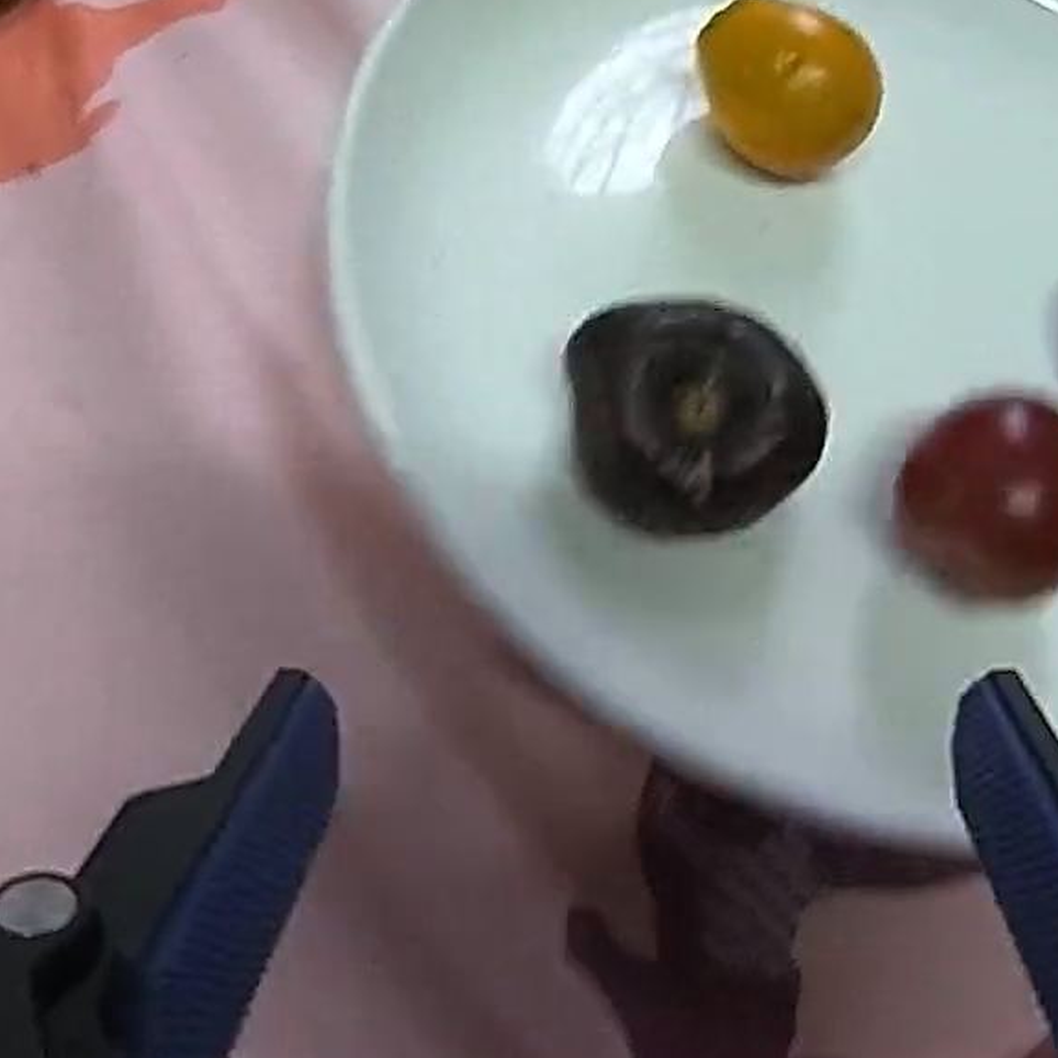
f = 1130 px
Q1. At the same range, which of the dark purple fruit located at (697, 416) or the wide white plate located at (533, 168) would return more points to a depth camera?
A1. the wide white plate

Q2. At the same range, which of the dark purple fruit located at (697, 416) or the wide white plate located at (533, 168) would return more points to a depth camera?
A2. the wide white plate

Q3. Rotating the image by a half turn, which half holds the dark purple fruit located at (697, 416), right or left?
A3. left

